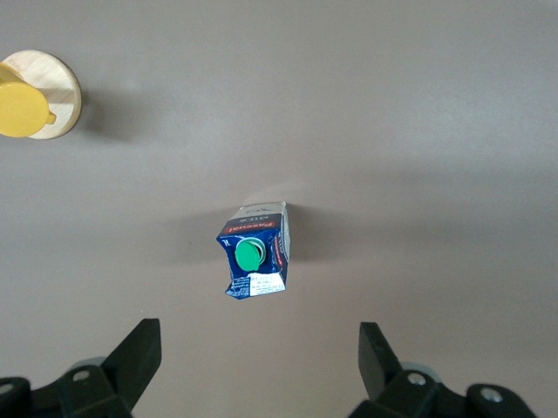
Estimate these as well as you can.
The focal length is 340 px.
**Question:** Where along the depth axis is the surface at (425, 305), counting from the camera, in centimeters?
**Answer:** 57.8 centimeters.

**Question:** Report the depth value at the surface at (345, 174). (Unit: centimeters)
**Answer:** 54.2 centimeters.

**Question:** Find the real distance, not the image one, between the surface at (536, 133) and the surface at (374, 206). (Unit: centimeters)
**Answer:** 27.4 centimeters.

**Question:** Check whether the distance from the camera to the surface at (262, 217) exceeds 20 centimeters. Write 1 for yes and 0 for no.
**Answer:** 1

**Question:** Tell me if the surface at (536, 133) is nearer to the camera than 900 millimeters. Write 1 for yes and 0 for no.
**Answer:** 1

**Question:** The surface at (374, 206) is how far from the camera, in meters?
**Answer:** 0.550 meters.

